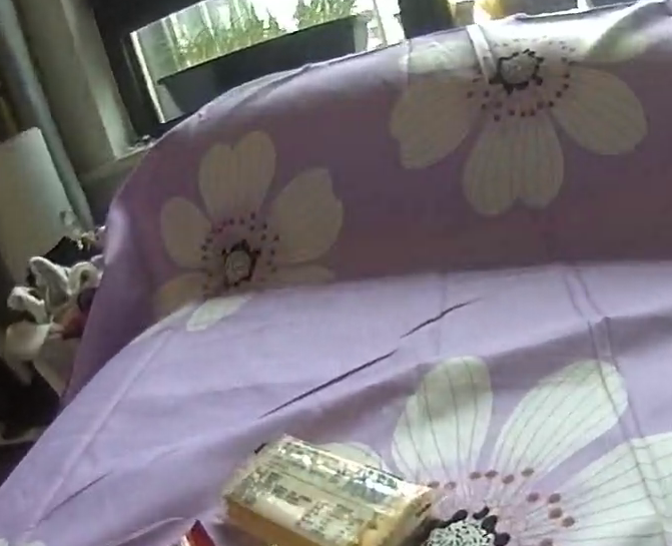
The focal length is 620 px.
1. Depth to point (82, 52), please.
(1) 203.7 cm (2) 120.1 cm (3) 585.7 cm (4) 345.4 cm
(2)
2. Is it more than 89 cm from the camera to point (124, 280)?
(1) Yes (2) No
(2)
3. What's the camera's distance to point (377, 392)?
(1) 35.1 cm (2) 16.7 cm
(1)
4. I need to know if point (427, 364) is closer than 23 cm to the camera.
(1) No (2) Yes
(1)
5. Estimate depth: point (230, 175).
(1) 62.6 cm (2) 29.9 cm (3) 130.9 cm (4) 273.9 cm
(1)
